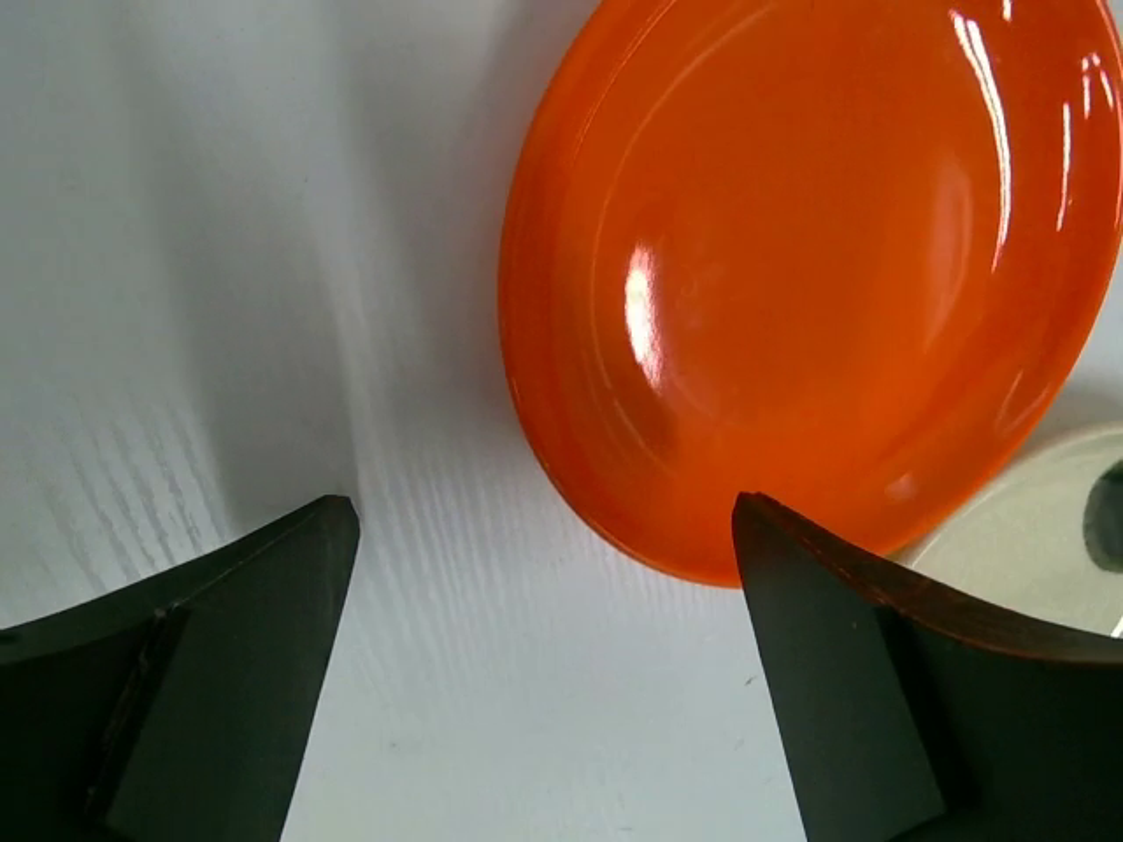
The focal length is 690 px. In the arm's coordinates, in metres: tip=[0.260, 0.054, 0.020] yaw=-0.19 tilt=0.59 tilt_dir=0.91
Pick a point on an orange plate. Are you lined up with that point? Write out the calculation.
Orange plate: pixel (813, 232)
Going straight down, the gripper lands at: (526, 483)
Gap right in the image ~ 0.065 m
Gap up in the image ~ 0.055 m
Image right, in the arm's axes = (cos(yaw), sin(yaw)) = (cos(-0.19), sin(-0.19)) = (0.982, -0.189)
Image up, in the arm's axes = (-sin(yaw), cos(yaw)) = (0.189, 0.982)
Move = gap right * image right + gap up * image up = 0.065 * (0.982, -0.189) + 0.055 * (0.189, 0.982) = (0.074, 0.042) m
Goal = tip + move = (0.260, 0.054) + (0.074, 0.042) = (0.334, 0.096) m
Length of the move = sqrt(0.074**2 + 0.042**2) = 0.085 m
Lined up (within 0.02 m)? 0.085 >= 0.02, so no
